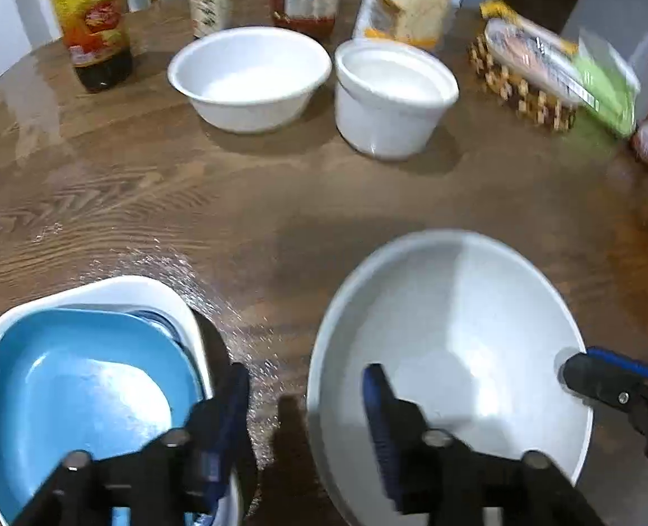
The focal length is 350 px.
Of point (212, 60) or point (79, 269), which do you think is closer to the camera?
point (79, 269)

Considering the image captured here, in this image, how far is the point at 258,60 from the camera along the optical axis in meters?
0.254

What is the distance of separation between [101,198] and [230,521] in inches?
8.49

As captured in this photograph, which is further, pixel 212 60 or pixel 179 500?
pixel 212 60

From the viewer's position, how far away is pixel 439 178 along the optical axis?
24.5 centimetres

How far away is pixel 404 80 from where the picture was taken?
23.2 cm

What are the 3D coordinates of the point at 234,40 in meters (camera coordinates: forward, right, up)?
(0.237, -0.072, 0.189)

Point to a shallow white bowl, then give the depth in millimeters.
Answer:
(250, 77), 260 millimeters

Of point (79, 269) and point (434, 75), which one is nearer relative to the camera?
point (79, 269)

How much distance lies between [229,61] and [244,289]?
0.199 metres

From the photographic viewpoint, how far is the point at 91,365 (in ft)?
0.460

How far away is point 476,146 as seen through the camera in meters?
0.273

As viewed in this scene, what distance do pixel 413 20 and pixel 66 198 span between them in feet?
1.214

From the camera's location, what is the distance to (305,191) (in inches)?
8.74

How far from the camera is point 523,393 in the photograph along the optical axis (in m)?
0.152

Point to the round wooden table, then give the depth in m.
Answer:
(140,189), 0.209 m

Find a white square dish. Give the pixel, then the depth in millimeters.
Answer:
(153, 292), 150 millimeters

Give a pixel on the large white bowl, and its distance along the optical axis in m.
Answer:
(450, 345), 0.170 m

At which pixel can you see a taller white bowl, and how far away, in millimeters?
(394,99), 187 millimeters

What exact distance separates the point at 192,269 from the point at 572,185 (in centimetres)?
35.1

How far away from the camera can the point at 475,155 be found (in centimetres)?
26.6

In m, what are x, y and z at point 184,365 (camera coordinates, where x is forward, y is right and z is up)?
(0.132, -0.059, -0.043)
